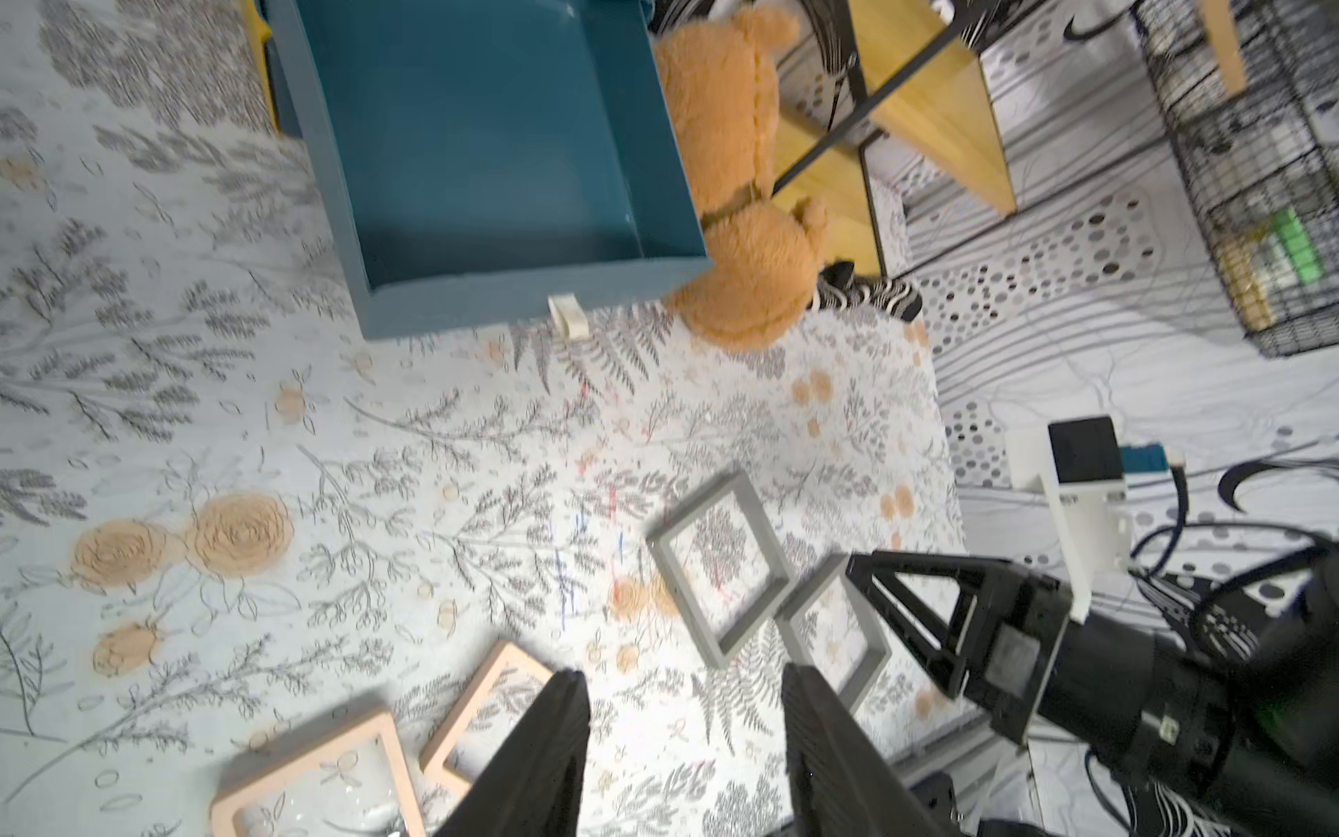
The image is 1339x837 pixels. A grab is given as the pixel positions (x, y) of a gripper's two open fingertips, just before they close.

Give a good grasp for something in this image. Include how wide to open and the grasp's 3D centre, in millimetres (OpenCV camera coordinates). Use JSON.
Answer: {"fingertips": [[679, 480], [706, 538]], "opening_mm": 51, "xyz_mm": [14, 71, 398]}

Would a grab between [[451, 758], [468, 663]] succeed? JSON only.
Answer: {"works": false, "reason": "finger_hits_object"}

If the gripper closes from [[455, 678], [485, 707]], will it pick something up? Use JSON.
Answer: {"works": true}

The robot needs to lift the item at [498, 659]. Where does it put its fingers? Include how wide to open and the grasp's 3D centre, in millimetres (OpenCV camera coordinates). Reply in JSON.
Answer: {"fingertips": [[447, 682], [487, 713]], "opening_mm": 30, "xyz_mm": [-123, 153, 275]}

